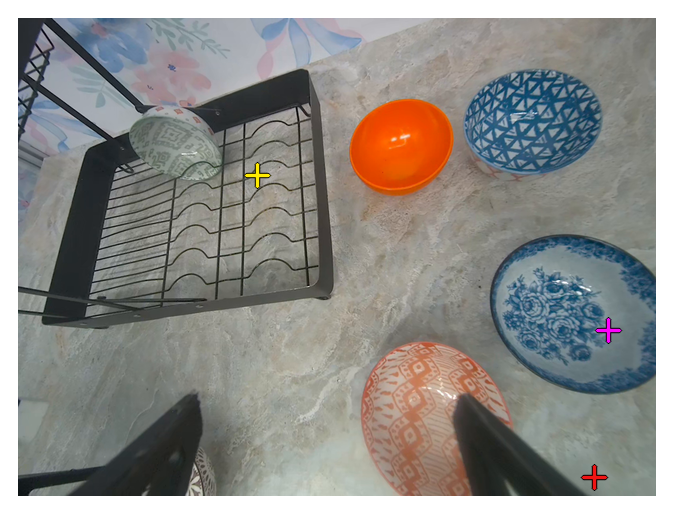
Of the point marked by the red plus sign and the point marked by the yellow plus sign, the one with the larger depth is the point marked by the yellow plus sign.
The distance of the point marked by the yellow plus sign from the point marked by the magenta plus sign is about 42.2 cm.
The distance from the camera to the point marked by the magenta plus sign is 24.0 cm.
